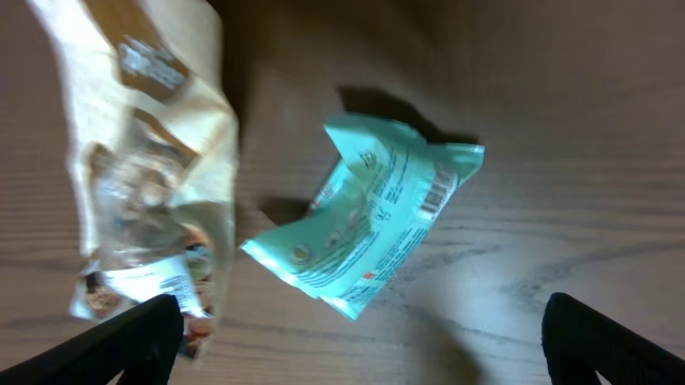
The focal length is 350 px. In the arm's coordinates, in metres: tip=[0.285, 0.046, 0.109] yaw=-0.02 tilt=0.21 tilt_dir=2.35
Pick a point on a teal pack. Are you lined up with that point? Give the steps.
Teal pack: pixel (336, 252)
Going straight down, the gripper lands at: (366, 217)
Gap right in the picture ≈ -0.015 m
Gap up in the picture ≈ -0.022 m
Picture right, in the arm's axes = (cos(yaw), sin(yaw)) = (cos(-0.02), sin(-0.02)) = (1.000, -0.020)
Picture up, in the arm's axes = (-sin(yaw), cos(yaw)) = (0.020, 1.000)
Move = gap right × picture right + gap up × picture up = -0.015 × (1.000, -0.020) + (-0.022) × (0.020, 1.000) = (-0.015, -0.022) m
New position = tip + move = (0.285, 0.046) + (-0.015, -0.022) = (0.270, 0.024) m
Distance to move = √((-0.015)² + (-0.022)²) = 0.027 m
Lined up (within 0.02 m)? 0.027 ≥ 0.02, so no
